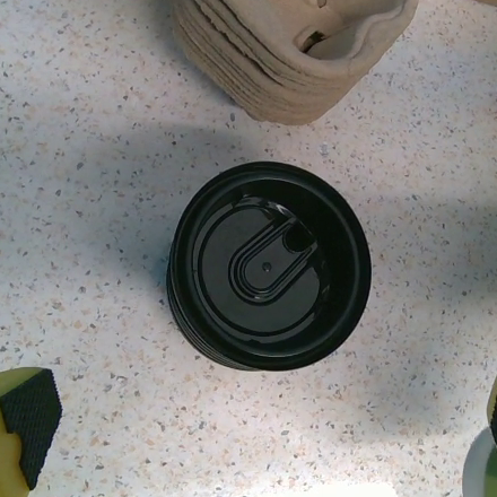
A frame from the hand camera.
- From the wrist camera view, how far is the black lid located at 268,281 from the fingertips?
1) 21.7 cm 2) 11.0 cm 3) 5.6 cm 4) 42.7 cm
- 2
